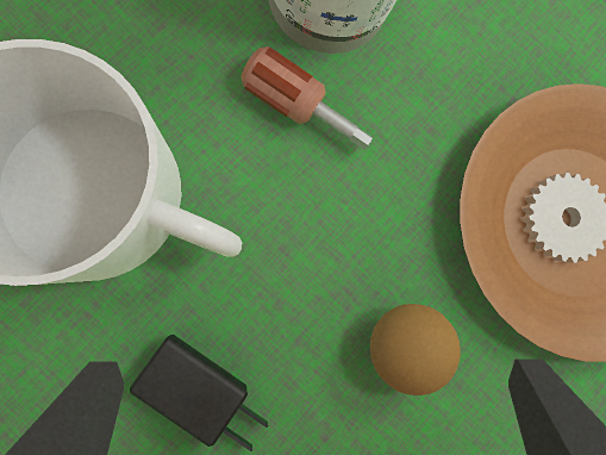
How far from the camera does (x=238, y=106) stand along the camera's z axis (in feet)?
0.894

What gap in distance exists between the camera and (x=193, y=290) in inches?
10.31

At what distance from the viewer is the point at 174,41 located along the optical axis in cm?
27.1

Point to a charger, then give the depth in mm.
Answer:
(193, 392), 241 mm

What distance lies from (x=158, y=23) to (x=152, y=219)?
5.14 inches

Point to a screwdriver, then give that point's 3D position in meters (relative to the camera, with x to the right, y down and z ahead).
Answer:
(295, 93), at (-0.004, -0.066, 0.251)

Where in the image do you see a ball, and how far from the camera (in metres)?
(414, 349), 0.231 metres

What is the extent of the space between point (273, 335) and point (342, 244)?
59mm

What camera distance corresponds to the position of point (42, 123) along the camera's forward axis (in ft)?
0.839

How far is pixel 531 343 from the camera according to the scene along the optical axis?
281mm

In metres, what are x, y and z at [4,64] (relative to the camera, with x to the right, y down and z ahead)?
(-0.114, -0.062, 0.195)

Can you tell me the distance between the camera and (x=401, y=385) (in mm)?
237

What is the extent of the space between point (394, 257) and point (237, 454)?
0.126 meters

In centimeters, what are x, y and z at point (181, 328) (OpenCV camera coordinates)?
(-6.1, 5.0, 26.0)

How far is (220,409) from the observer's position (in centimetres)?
24.1

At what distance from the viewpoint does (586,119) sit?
28.3 centimetres

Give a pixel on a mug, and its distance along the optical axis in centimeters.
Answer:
(50, 169), 25.4 centimeters

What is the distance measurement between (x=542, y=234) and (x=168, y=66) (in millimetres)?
218

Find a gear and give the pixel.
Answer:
[581, 213]
